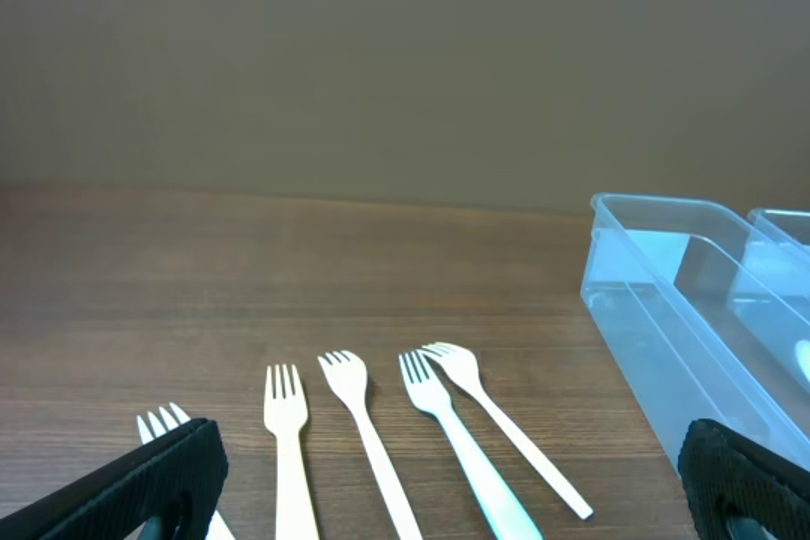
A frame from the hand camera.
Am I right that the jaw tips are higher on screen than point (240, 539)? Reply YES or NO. YES
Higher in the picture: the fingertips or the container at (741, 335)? the container at (741, 335)
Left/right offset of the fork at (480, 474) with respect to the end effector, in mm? 14 mm to the right
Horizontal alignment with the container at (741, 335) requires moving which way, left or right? right
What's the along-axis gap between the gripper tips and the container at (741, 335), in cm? 30.5 cm
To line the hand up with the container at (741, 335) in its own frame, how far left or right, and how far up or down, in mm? 262 mm to the right / 177 mm down
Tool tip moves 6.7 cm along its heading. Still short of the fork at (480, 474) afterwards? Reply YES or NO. YES
